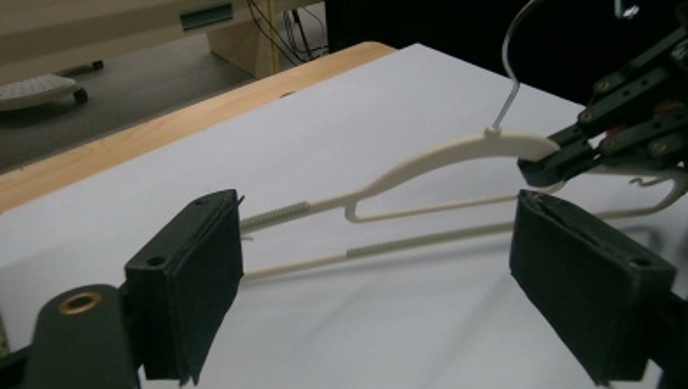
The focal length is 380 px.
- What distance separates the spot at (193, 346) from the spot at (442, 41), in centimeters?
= 122
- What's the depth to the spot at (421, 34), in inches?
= 47
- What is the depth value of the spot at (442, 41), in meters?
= 1.15
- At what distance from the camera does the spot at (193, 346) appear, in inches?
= 3
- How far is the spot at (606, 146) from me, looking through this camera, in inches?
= 9
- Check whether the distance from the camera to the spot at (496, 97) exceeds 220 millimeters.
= yes
